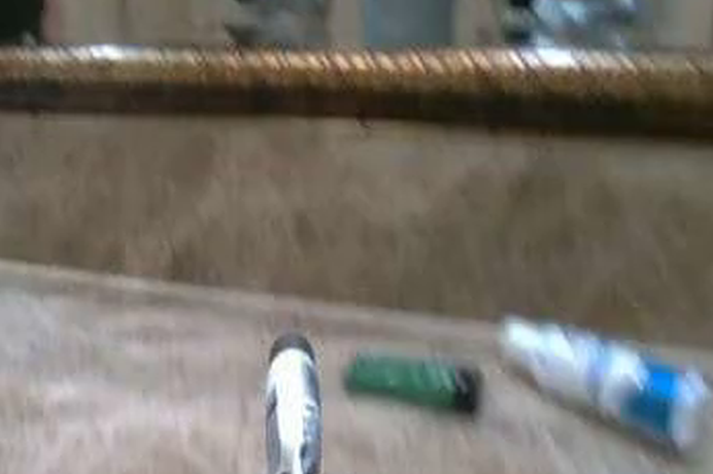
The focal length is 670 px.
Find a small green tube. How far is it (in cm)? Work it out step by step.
Pixel: (415, 382)
Edges: (347, 370), (479, 392)
Span in pixels = √((479 - 347)² + (392 - 370)²) = 134 px
Actual span ≈ 9.6 cm
Depth = focal length · actual span / span in pixels = 670 · 9.6 / 134 = 48.0 cm
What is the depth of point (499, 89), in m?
0.527
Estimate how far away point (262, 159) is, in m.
0.620
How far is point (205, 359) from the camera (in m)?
0.555
